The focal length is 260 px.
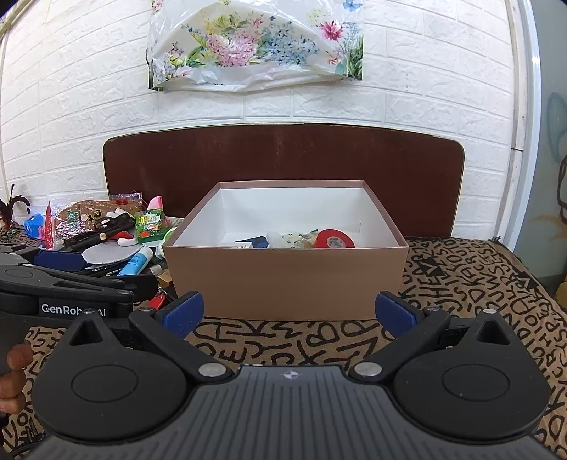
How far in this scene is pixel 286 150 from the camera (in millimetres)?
517

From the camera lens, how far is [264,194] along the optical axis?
1.778 ft

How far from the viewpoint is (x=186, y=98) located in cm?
50.1

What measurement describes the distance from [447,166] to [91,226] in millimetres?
782

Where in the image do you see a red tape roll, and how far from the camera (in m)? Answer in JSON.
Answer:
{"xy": [335, 240], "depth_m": 0.480}

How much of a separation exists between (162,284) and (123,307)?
0.321 metres

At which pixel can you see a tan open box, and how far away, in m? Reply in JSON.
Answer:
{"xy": [284, 280], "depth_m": 0.313}

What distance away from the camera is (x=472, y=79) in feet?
1.490

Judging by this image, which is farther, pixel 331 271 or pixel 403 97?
pixel 403 97

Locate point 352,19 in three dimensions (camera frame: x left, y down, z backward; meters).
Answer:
(-0.121, -0.412, -0.387)

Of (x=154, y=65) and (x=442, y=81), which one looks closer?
(x=154, y=65)

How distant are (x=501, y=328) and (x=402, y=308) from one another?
46mm

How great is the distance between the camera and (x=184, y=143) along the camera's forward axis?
1.706ft

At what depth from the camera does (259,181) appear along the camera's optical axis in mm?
532

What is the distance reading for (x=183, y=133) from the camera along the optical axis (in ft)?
1.678

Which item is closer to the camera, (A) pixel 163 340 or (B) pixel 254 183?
(A) pixel 163 340

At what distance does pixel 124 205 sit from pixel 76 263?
38.5 centimetres

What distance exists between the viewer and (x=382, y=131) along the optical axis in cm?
48.8

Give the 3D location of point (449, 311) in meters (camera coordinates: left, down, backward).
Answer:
(-0.244, 0.127, -0.344)
